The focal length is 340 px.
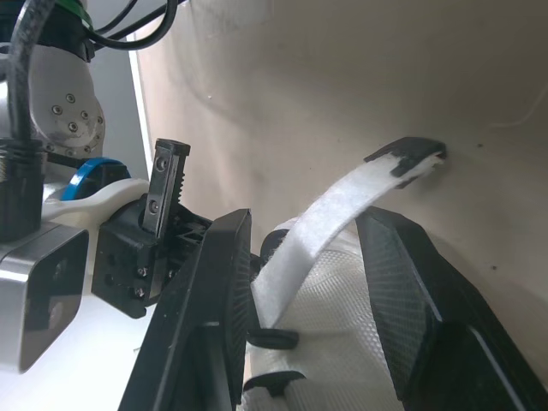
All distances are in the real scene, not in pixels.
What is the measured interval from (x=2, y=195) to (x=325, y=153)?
124mm

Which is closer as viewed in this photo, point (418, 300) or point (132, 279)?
point (418, 300)

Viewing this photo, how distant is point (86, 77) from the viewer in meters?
0.216

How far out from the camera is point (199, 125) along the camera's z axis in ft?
1.102

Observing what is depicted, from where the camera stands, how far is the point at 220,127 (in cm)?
28.2

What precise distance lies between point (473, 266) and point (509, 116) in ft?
0.141

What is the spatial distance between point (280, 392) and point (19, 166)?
108 mm

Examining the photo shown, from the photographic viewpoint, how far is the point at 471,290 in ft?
0.208

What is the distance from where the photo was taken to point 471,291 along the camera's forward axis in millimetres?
63

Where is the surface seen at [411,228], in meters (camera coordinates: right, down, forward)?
(0.031, 0.006, 0.077)

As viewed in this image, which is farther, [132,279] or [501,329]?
[132,279]

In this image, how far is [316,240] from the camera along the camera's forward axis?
3.54 inches

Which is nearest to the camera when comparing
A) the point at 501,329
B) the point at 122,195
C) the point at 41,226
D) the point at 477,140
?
the point at 501,329

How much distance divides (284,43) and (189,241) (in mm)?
110

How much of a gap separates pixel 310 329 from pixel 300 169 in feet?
0.312

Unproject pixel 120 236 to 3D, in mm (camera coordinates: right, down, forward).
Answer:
(-69, 15, 149)

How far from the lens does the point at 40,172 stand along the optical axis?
11.8cm

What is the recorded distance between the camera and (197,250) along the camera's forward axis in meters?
0.072

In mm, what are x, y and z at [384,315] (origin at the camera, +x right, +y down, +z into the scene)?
(26, 27, 81)

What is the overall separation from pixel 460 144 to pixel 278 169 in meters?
0.118

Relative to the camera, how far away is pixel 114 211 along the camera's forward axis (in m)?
0.164

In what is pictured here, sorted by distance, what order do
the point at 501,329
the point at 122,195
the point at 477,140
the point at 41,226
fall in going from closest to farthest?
the point at 501,329, the point at 477,140, the point at 41,226, the point at 122,195

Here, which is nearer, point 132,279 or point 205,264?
point 205,264
